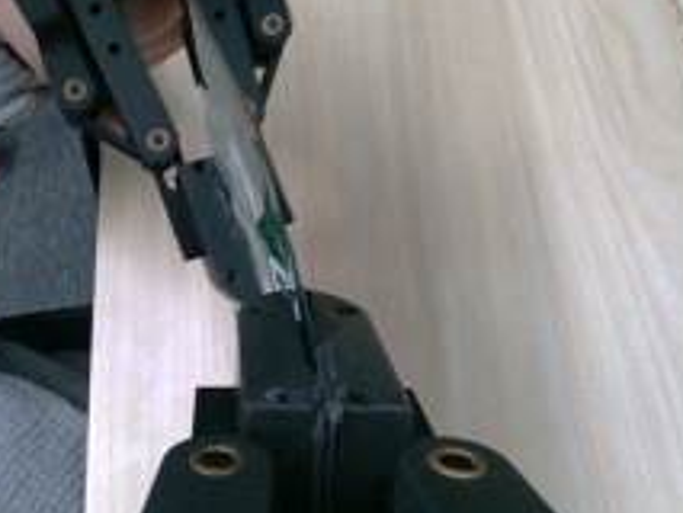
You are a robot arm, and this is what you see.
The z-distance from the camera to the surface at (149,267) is 30 cm.
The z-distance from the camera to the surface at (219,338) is 28 cm.
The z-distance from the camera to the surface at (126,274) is 30 cm.
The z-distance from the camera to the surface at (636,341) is 27 cm.
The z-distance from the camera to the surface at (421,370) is 27 cm.
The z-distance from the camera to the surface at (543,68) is 32 cm.
